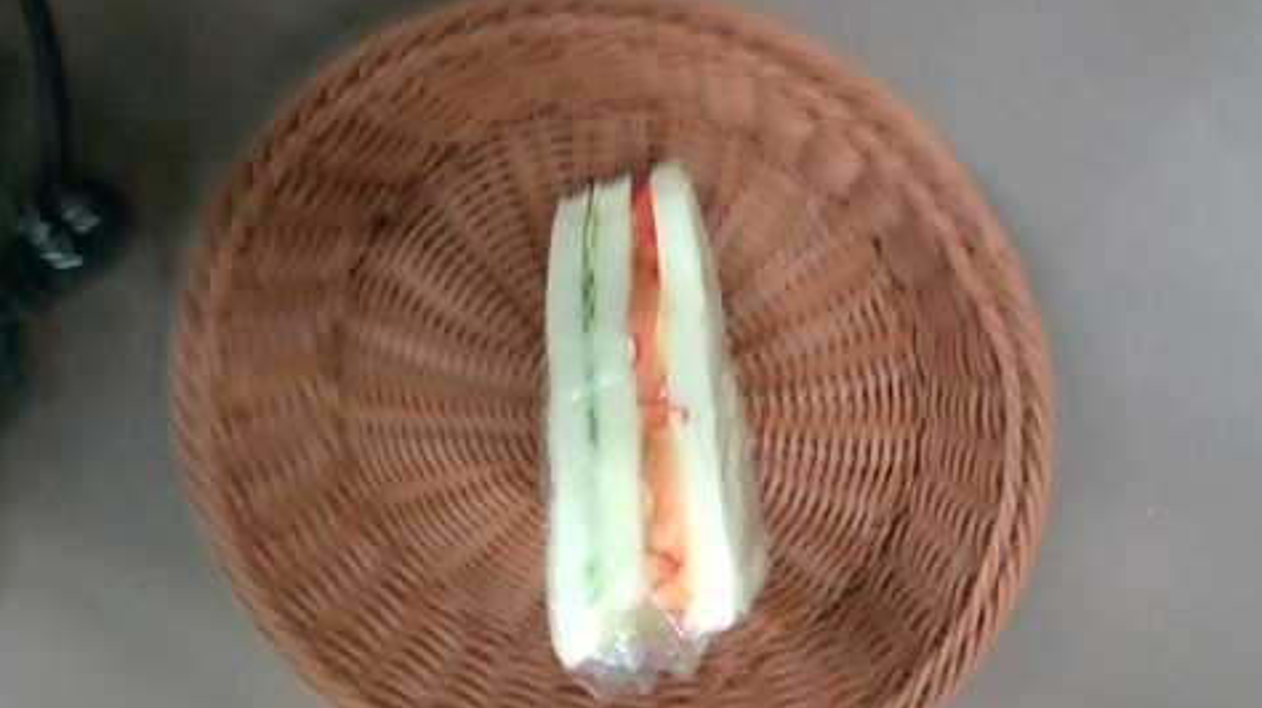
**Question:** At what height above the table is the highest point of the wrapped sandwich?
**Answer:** 0.139 m.

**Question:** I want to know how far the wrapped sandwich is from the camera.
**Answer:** 0.268 m.

